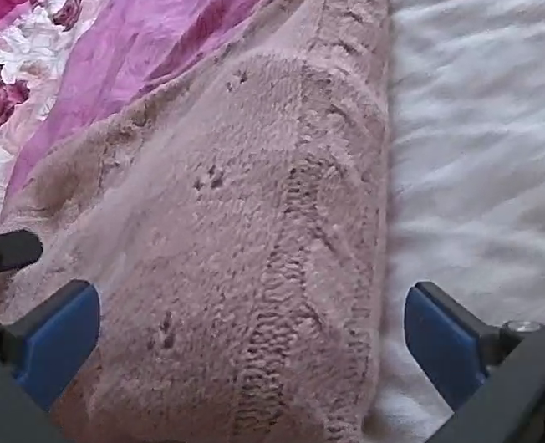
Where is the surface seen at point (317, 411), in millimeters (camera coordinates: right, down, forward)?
(11, 45, 142)

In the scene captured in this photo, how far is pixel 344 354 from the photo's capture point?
14.8 cm

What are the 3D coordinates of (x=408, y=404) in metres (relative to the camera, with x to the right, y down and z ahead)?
(0.034, 0.046, 0.149)

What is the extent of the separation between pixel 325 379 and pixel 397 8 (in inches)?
7.86

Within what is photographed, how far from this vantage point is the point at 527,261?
6.35 inches

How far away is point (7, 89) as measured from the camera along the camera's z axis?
0.793 metres

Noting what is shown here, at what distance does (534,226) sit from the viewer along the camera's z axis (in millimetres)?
166

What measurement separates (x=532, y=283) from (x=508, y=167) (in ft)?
0.143

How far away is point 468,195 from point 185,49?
0.322 m

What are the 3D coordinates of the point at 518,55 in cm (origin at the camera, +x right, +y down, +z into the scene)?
(8.8, -5.7, 20.5)

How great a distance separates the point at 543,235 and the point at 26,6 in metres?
0.996

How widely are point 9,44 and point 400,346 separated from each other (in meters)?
0.865

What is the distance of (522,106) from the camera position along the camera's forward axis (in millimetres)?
192

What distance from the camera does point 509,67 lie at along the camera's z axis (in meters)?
0.206

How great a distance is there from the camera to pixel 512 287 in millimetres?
160

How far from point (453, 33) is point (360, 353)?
0.493 feet

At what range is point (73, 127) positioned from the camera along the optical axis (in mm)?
544

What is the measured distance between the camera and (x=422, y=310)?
0.126m
